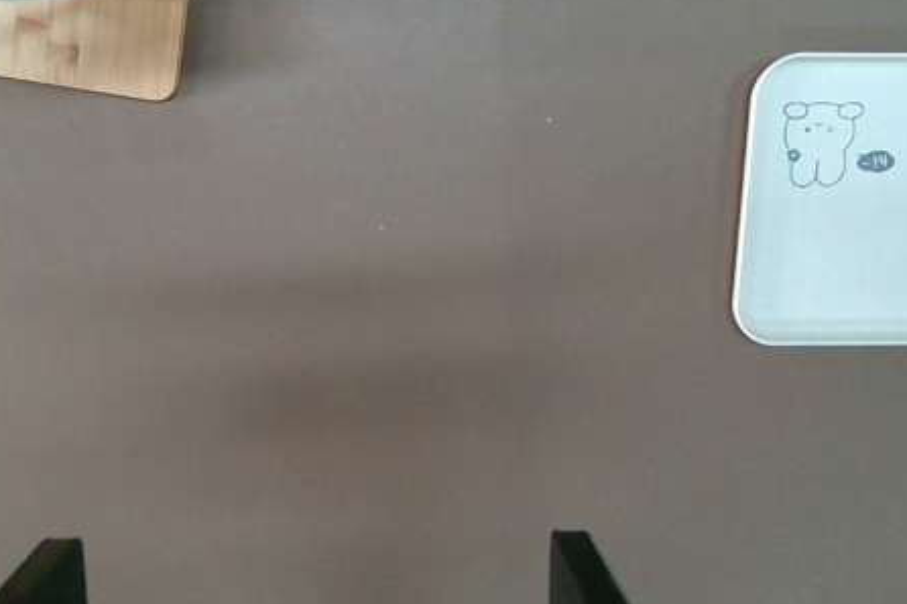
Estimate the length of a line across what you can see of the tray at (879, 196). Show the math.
Actual size ≈ 22.0 cm
Edges: (874, 55), (874, 344)
Size in pixels = 344 - 55 = 289 px
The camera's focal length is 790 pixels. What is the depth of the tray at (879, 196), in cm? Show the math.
Depth = focal length × actual size / size in pixels = 790 × 22.0 / 289 = 60.1 cm
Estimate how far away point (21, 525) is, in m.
0.635
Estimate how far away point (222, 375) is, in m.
0.612
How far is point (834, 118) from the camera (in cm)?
57.7
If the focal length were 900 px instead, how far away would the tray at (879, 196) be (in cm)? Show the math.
Depth = focal length × actual size / size in pixels = 900 × 22.0 / 289 = 68.5 cm
